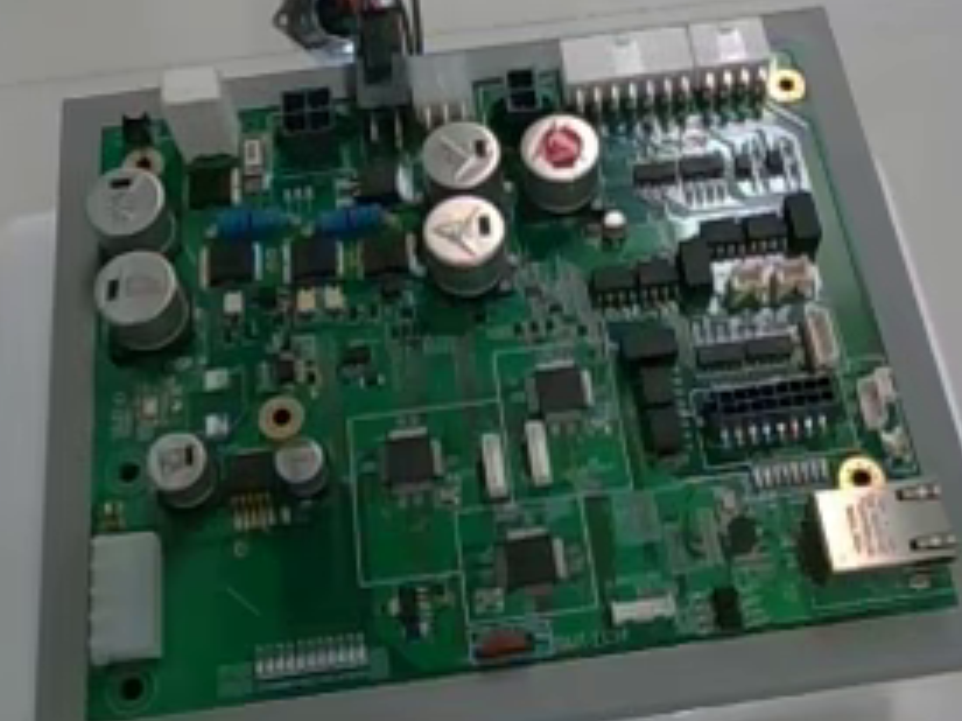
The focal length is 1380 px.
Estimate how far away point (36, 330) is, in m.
0.342
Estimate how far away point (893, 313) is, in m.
0.299
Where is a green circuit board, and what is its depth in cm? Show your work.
Location: (613, 432)
Endpoints: (91, 422), (871, 315)
Size in pixels = sqrt((871 - 91)^2 + (422 - 315)^2) = 787 px
Actual size: about 17.0 cm
Depth = focal length * actual size / size in pixels = 1380 * 17.0 / 787 = 29.8 cm
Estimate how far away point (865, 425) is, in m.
0.287
